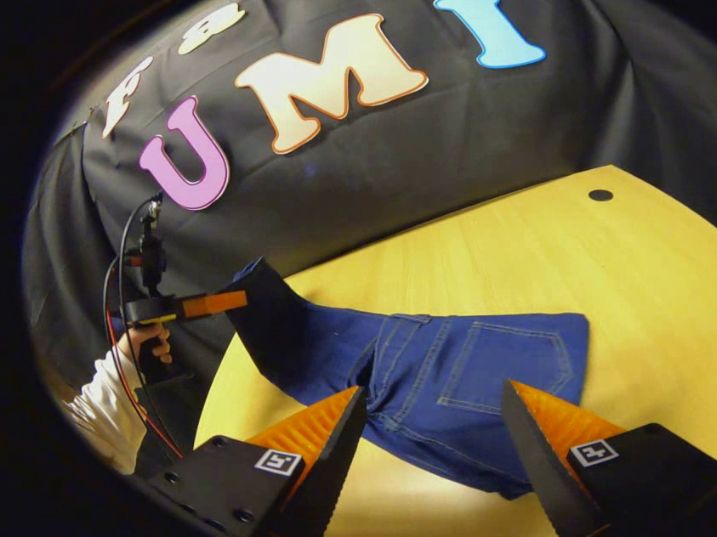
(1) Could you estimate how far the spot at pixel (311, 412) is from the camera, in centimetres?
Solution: 11.7 centimetres.
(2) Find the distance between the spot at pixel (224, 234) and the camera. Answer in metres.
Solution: 0.714 metres.
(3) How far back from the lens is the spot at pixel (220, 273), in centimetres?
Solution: 80.0 centimetres.
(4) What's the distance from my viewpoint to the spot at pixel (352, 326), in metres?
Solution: 0.457 metres.
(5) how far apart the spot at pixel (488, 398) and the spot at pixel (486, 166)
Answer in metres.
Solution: 0.543 metres.
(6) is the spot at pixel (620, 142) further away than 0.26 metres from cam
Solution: Yes.
